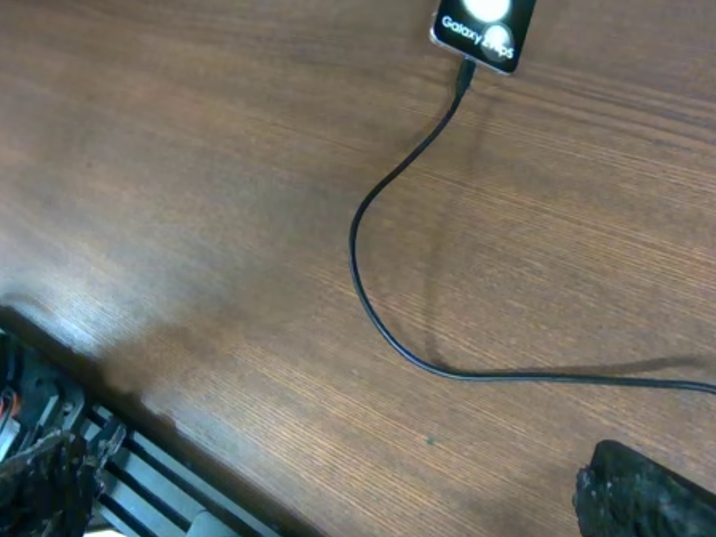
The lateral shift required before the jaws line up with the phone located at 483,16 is 9.6 cm to the right.
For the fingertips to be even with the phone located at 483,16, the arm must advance 32.7 cm.
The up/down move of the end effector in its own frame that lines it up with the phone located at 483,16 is 8.3 cm up.
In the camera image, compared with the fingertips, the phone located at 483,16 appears higher.
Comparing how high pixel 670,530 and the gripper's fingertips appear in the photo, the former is lower.
